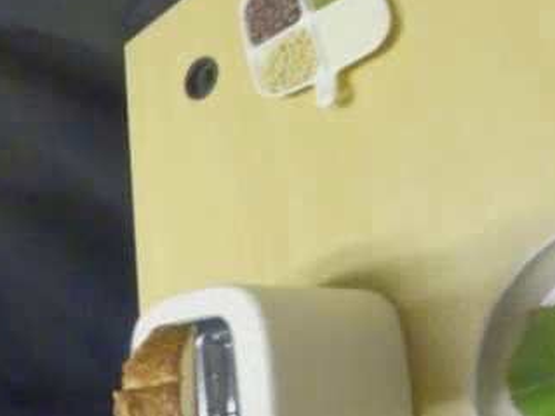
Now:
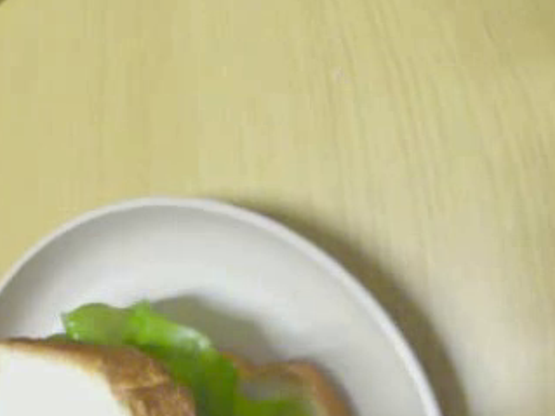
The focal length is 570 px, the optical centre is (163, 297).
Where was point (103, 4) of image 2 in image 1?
[503, 64]
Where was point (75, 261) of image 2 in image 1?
out of view
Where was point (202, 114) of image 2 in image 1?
out of view
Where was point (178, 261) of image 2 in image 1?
out of view
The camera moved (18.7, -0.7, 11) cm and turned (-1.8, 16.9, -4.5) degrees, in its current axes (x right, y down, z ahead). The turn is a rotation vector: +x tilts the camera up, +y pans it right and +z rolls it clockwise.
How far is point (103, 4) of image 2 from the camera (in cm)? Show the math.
Match in image 1: (503, 64)
Lens distortion: too large to triangulate
Estimated depth ≈ 26.8 cm
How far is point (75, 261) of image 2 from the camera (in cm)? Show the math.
Match in image 1: out of view, so can't triangulate
Estimated depth ≈ 23.1 cm
